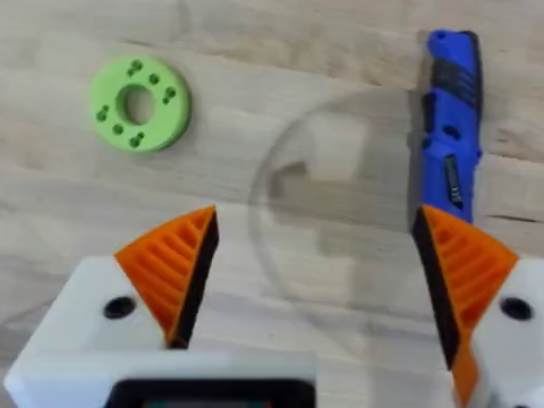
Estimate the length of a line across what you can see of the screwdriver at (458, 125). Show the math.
Actual size: about 4.8 cm
Edges: (424, 125), (480, 126)
Apparent size = sqrt((480 - 424)^2 + (126 - 125)^2) = 56 px
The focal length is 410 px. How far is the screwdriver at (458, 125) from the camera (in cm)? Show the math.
Distance = focal length * actual size / apparent size = 410 * 4.8 / 56 = 35.1 cm
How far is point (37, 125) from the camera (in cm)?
40.8
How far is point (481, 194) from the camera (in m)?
0.413
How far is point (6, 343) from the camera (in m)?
0.442
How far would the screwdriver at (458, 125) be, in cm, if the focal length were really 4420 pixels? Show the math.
Distance = focal length * actual size / apparent size = 4420 * 4.8 / 56 = 378.9 cm
